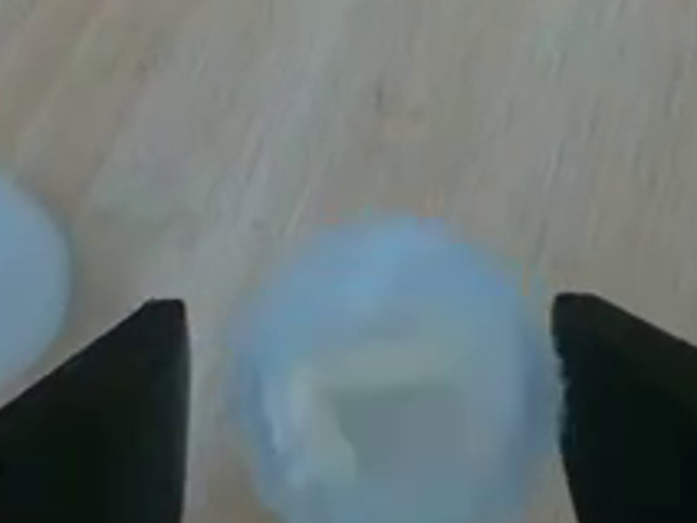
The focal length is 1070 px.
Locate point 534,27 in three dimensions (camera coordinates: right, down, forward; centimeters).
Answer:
(2.9, -3.7, 16.6)

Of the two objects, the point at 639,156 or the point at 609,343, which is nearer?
the point at 609,343

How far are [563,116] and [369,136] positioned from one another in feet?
0.098

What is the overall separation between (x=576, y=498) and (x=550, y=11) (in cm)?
8.9

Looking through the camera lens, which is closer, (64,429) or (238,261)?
(64,429)

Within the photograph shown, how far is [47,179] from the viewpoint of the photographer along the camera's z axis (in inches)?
6.32

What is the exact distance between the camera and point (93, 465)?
7.1 centimetres

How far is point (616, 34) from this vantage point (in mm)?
166

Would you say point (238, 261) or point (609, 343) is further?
point (238, 261)

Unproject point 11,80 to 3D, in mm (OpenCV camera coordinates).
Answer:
(-53, -28, 163)

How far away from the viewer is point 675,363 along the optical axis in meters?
0.091

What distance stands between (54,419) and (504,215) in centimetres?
9.8

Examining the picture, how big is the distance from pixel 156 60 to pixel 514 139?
0.057 meters

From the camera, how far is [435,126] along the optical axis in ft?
0.537

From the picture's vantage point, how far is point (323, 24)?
0.542 feet

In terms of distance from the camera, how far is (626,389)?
0.089 metres

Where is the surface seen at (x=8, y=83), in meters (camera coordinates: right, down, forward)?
(-0.054, -0.028, 0.162)

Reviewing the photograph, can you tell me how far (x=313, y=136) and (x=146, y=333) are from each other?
0.238ft

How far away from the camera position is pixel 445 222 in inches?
6.37

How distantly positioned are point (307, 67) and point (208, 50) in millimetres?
16

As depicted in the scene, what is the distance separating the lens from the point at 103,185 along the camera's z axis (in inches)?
6.33
